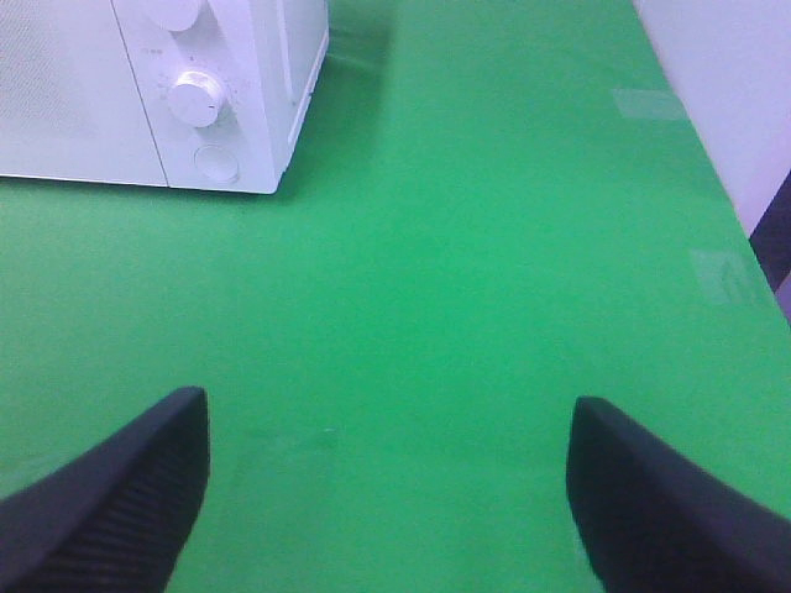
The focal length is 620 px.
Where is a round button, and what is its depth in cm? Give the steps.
Position in the image: (195, 98)
Edge pixels: (183, 120), (211, 77)
Size in pixels = sqrt((211 - 183)^2 + (120 - 77)^2) = 51 px
Physical size: about 3.8 cm
Distance = focal length * physical size / size in pixels = 620 * 3.8 / 51 = 46.2 cm
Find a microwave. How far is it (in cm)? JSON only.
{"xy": [166, 93], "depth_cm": 45.4}
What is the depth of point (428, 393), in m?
0.406
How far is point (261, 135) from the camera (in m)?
0.478
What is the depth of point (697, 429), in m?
0.393
